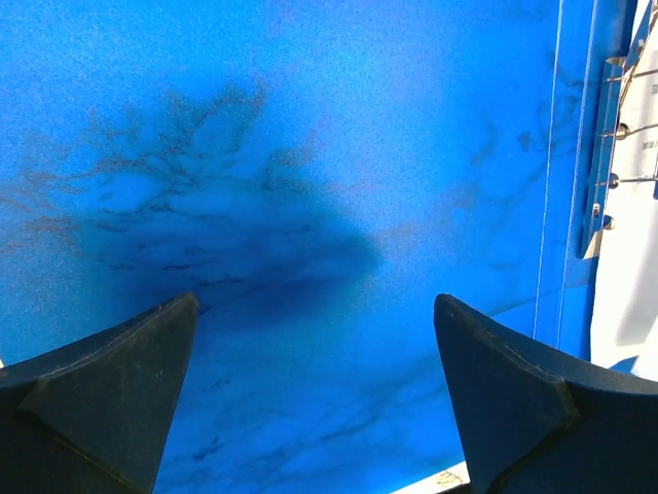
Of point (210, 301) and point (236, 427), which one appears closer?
point (210, 301)

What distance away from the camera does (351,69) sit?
145 mm

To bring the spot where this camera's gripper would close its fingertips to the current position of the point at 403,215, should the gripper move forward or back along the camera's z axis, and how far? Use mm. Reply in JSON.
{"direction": "forward", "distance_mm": 23}

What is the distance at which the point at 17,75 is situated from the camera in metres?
0.11

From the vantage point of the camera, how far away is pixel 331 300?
173mm

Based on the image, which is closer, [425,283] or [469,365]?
[469,365]

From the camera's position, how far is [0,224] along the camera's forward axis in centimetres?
12.3

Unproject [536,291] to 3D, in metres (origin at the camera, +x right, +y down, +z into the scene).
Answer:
(0.110, 0.021, 0.216)

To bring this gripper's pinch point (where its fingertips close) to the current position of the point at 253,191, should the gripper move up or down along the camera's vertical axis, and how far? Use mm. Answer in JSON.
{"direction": "up", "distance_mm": 41}

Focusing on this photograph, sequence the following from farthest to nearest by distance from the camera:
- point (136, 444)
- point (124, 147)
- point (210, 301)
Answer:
1. point (210, 301)
2. point (124, 147)
3. point (136, 444)

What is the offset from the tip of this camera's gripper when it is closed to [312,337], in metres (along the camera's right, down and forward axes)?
(-0.002, 0.018, 0.026)

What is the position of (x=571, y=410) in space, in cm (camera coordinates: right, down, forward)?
(3.9, 2.6, 6.5)

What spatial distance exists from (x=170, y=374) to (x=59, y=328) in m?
0.05

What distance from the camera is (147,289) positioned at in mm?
145

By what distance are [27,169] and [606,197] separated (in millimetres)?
249

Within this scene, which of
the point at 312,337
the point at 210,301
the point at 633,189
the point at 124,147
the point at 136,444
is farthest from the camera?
the point at 633,189

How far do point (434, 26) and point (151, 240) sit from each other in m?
0.13

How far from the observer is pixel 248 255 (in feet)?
0.51

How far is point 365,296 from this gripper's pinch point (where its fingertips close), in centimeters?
3.6

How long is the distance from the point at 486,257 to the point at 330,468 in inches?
5.21

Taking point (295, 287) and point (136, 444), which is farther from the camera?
point (295, 287)

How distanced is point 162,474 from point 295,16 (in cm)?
18.8

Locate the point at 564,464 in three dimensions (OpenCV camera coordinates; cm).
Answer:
(3.9, 3.6, 6.8)

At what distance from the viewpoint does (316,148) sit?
150mm

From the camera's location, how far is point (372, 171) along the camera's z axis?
161 millimetres

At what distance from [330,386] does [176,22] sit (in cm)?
15.6

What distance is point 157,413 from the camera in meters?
0.12
